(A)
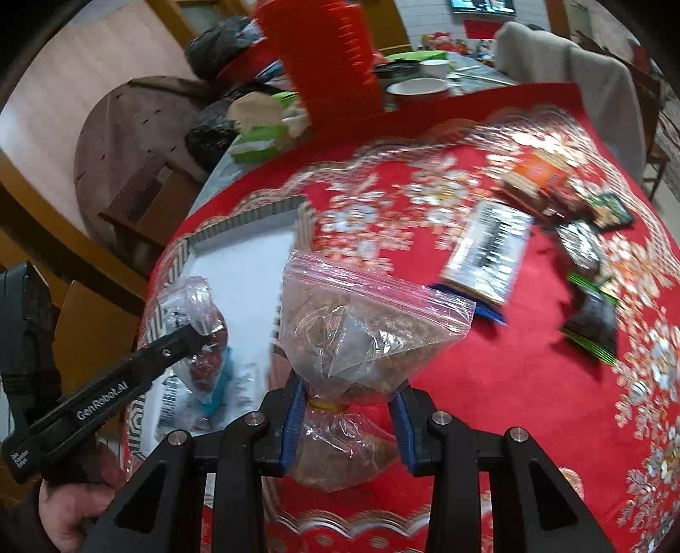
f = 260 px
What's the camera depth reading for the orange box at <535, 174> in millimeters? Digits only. 204
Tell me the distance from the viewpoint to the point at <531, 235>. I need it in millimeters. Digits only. 201
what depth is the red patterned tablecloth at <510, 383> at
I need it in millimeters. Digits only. 157
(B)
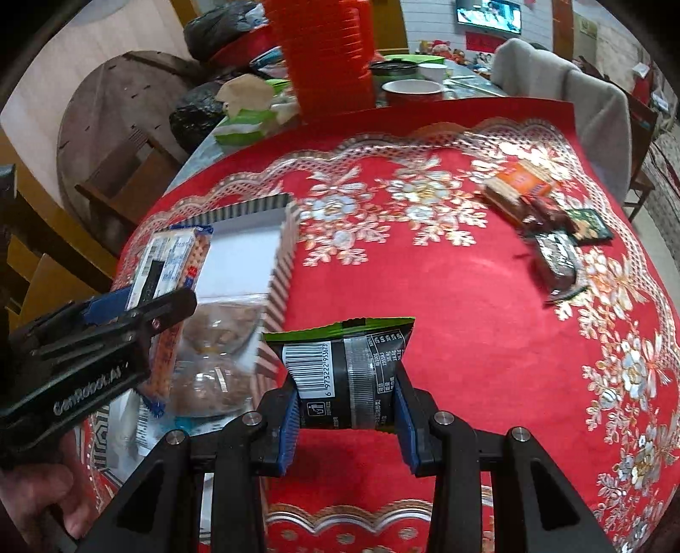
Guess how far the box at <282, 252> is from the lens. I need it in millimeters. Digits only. 225
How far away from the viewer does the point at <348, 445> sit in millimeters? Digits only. 169
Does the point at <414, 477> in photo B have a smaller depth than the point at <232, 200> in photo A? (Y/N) Y
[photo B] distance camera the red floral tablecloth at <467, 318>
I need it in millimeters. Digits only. 195
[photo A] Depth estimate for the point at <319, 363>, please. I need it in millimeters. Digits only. 92
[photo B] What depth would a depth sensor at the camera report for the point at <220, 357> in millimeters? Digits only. 183
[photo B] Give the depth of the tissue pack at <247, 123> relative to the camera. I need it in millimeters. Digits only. 345
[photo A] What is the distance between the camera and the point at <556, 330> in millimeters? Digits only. 158
